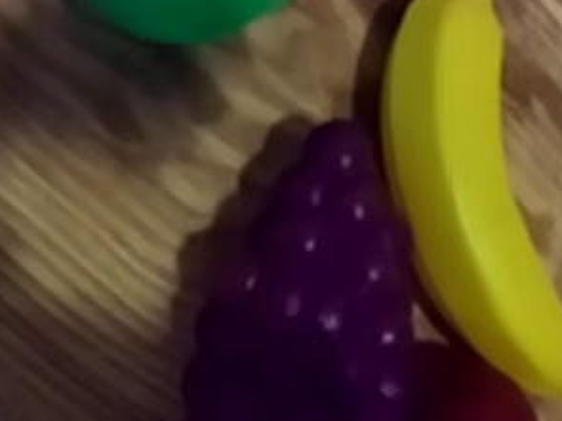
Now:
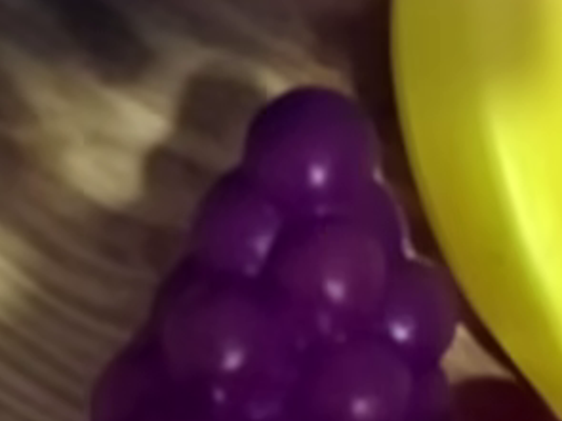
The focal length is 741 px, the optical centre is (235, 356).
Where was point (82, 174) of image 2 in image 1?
[170, 178]
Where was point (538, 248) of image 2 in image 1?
[473, 234]
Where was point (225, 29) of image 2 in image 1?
[274, 93]
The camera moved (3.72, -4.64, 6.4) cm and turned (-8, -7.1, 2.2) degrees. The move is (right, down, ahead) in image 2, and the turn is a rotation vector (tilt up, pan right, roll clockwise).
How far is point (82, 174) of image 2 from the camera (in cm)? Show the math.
In image 1: (170, 178)
Lens distortion: too large to triangulate
Estimated depth ~ 15.0 cm
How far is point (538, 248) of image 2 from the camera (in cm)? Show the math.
In image 1: (473, 234)
Lens distortion: too large to triangulate
Estimated depth ~ 12.2 cm
